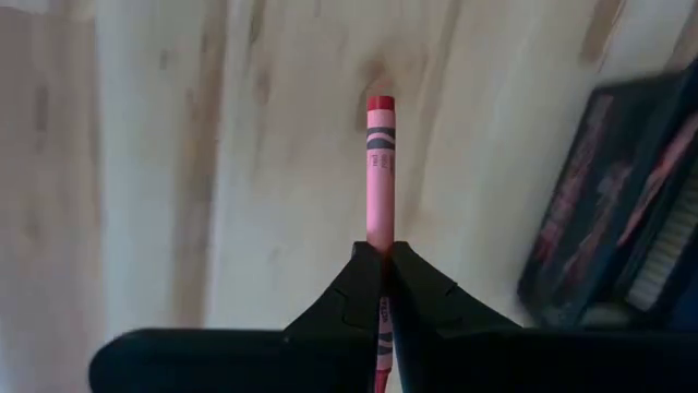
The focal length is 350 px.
### Compute the depth of the pink-red crayon at <380, 164> in camera coordinates. (in millimeters) A rough figure will do.
103

### Compute the depth of the surface at <625, 252> in camera coordinates. (in millimeters) A rough figure will do.
225

### Compute the depth of the surface at <380, 139> in camera coordinates. (in millimeters) A rough figure will do.
103

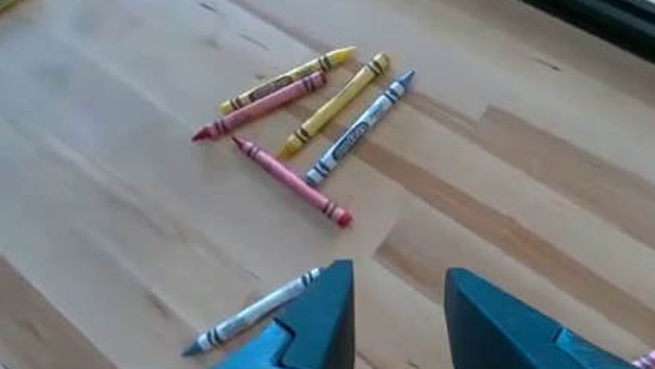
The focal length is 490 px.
### Compute the depth of the surface at <224, 173> in camera coordinates. (in millimeters) A rough figure will do.
306

### Compute the depth of the grey crayon at <252, 312> in camera coordinates. (in millimeters) A rough figure will do.
268

### Compute the depth of the surface at <9, 102> in camera coordinates. (in millimeters) A rough figure will do.
361

